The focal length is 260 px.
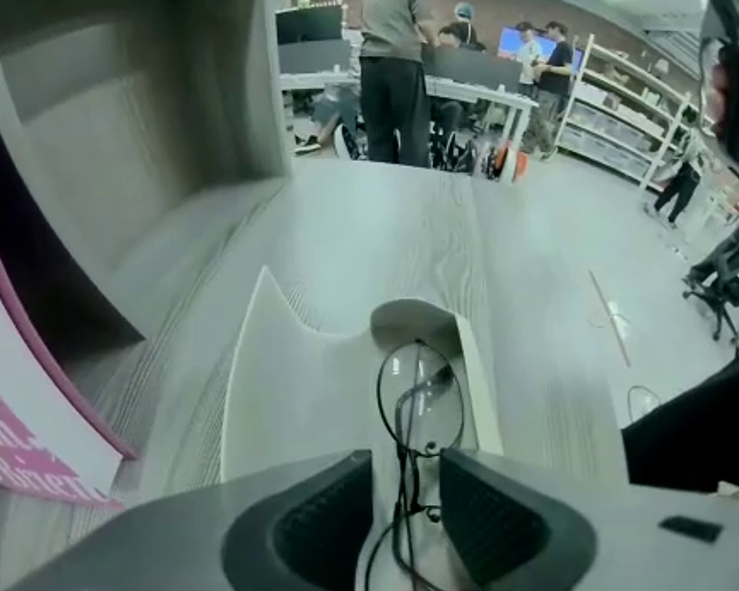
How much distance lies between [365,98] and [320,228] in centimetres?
157.4

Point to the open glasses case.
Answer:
[262, 376]

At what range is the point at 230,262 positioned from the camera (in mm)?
213

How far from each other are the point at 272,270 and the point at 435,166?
1924 millimetres

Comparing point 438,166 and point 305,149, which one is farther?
point 305,149

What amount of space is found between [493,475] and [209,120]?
418 millimetres

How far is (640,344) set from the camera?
2.742 feet

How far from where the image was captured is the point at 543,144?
9.894 feet

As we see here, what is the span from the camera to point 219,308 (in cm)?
18.0

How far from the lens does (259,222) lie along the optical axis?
25.2 cm

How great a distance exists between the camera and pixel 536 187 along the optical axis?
2.07 meters

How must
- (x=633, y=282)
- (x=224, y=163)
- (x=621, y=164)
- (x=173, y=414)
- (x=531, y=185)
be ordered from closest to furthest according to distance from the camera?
1. (x=173, y=414)
2. (x=224, y=163)
3. (x=633, y=282)
4. (x=531, y=185)
5. (x=621, y=164)

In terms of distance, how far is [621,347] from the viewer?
84.3 cm

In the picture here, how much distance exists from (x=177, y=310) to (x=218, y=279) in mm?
40

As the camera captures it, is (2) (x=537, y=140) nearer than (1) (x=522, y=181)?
No

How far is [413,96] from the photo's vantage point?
1.25m

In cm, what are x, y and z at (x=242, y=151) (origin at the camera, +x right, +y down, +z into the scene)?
(-16.4, -18.5, 29.9)

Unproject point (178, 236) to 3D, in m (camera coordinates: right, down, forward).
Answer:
(-0.200, -0.064, 0.242)
